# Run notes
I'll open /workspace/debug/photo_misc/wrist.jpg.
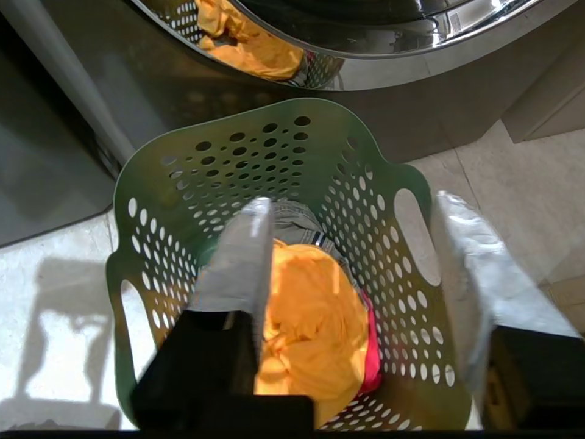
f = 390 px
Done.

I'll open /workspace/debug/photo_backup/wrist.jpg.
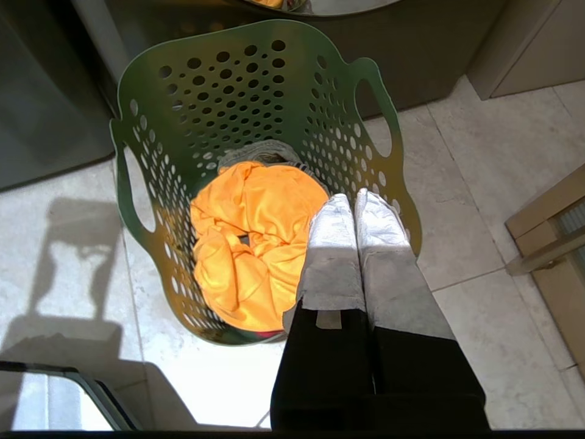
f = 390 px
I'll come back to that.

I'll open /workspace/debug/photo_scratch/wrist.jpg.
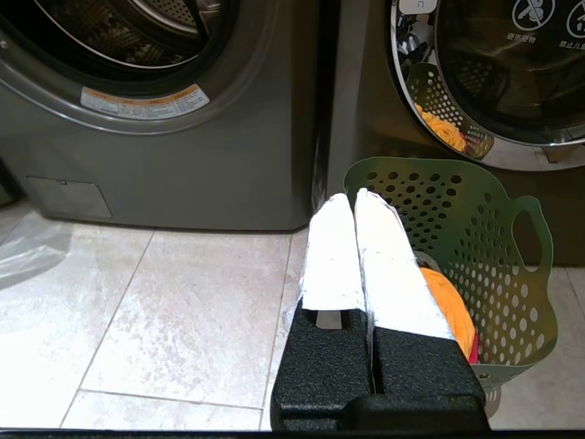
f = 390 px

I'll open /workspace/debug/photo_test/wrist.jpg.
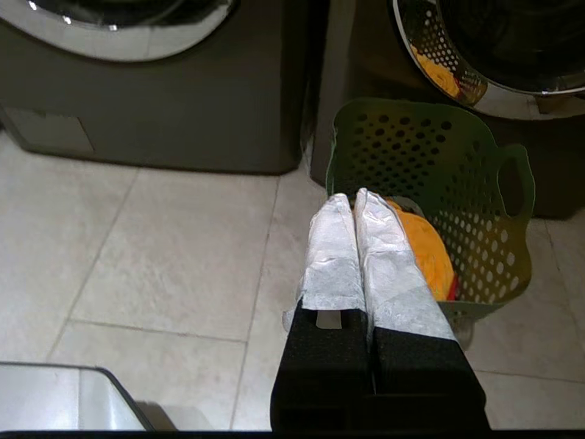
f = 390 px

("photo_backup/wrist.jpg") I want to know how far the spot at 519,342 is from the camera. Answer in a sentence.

From the lens, the spot at 519,342 is about 689 millimeters away.

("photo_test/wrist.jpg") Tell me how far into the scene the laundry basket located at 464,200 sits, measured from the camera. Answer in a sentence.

The laundry basket located at 464,200 is at a depth of 714 millimeters.

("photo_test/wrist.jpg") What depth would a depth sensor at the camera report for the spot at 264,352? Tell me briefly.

The spot at 264,352 is at a depth of 732 millimeters.

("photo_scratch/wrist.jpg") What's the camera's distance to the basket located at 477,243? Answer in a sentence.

The basket located at 477,243 appears at a camera distance of 711 millimeters.

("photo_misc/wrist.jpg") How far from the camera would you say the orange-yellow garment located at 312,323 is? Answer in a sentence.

In camera coordinates, the orange-yellow garment located at 312,323 has a depth of 527 millimeters.

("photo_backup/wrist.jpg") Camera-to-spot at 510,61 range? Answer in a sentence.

By my estimate, the spot at 510,61 is 772 millimeters from the camera.

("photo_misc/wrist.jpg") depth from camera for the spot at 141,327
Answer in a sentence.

The camera is separated from the spot at 141,327 by 649 millimeters.

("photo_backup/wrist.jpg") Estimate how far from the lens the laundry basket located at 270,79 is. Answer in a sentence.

The estimated depth of the laundry basket located at 270,79 from the camera is 610 millimeters.

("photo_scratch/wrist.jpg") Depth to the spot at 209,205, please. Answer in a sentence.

Measured from the camera, the spot at 209,205 is 909 millimeters away.

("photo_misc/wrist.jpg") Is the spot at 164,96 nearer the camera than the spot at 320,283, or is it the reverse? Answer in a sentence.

In the depth comparison of the spot at 164,96 and the spot at 320,283, the closer one is the spot at 164,96.

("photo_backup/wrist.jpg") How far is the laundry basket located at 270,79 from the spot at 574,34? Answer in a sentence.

The direct distance between the laundry basket located at 270,79 and the spot at 574,34 works out to 616 millimeters.

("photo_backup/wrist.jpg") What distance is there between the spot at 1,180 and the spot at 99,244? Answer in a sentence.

Between the spot at 1,180 and the spot at 99,244, the distance is 195 millimeters.

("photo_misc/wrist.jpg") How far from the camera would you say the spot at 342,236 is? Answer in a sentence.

The estimated depth of the spot at 342,236 from the camera is 605 millimeters.

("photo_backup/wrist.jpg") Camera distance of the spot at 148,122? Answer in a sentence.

The estimated depth of the spot at 148,122 from the camera is 542 millimeters.

